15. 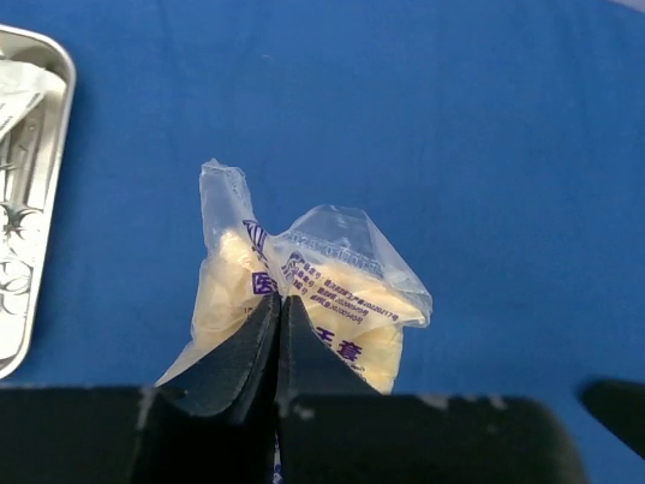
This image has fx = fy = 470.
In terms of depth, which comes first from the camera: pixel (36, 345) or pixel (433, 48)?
pixel (36, 345)
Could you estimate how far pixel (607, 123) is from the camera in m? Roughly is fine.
0.55 metres
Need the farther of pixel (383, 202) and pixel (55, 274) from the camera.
pixel (383, 202)
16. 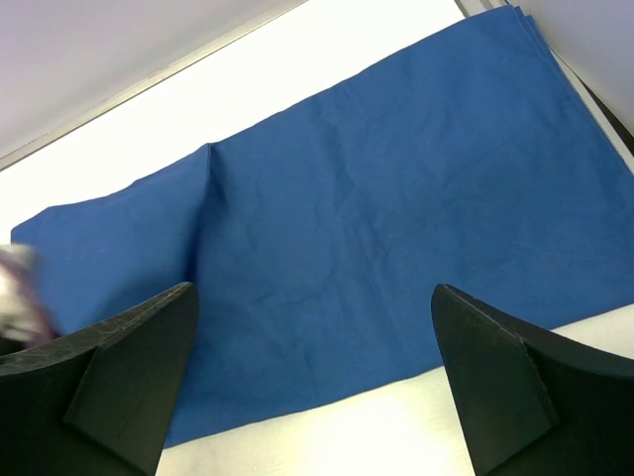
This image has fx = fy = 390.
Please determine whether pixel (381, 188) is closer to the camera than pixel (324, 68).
yes
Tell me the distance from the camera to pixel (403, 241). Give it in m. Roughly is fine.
0.44 metres
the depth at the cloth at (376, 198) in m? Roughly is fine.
0.46 metres
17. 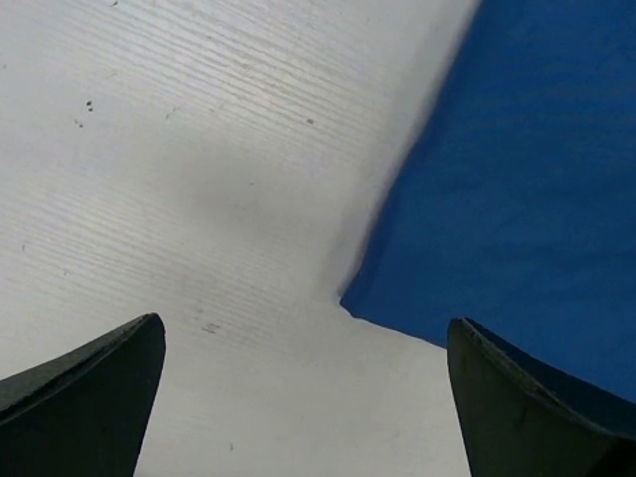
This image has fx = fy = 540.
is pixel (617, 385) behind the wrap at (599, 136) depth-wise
yes
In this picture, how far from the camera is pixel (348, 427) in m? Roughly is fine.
0.34 metres
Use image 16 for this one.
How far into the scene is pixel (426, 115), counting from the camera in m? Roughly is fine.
0.47 metres
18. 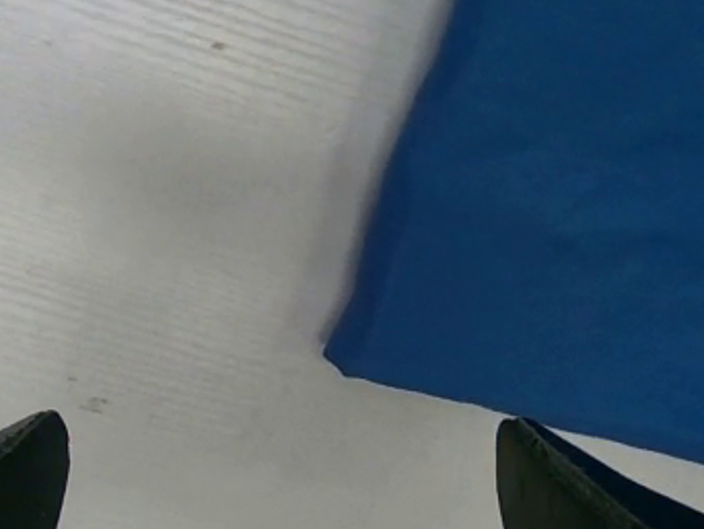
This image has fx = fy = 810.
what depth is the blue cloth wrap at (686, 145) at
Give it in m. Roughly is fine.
0.29 metres
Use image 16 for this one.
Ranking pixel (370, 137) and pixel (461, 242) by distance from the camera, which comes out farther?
pixel (370, 137)
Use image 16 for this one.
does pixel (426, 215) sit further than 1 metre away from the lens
no
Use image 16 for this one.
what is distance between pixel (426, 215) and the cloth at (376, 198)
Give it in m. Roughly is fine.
0.06 metres
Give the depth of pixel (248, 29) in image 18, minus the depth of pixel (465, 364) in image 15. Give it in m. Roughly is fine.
-0.19 metres
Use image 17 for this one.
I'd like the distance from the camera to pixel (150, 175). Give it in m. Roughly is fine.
0.29 metres
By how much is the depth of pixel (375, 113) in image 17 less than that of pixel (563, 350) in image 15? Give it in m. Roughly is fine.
0.20 metres
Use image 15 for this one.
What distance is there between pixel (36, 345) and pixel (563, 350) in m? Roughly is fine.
0.49 metres
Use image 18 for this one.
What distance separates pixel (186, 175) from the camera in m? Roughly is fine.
0.27 metres
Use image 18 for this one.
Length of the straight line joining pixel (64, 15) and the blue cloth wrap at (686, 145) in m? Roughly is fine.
0.21 metres
